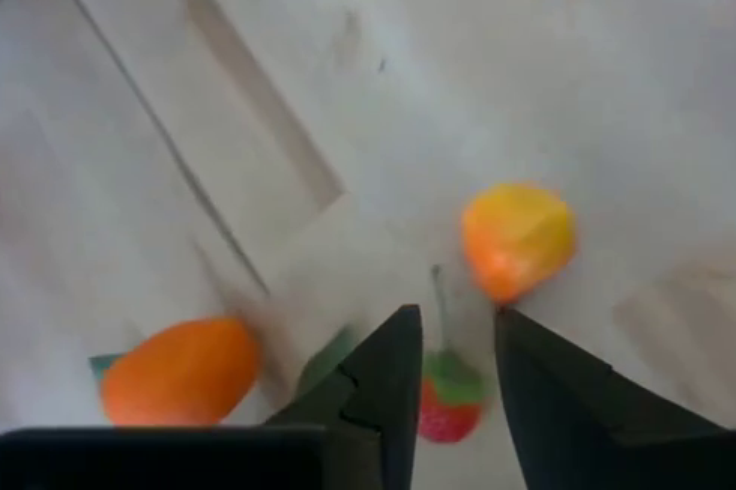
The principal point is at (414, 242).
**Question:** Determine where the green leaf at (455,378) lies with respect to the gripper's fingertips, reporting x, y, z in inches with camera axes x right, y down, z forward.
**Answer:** [0.1, 0.9, 1.5]

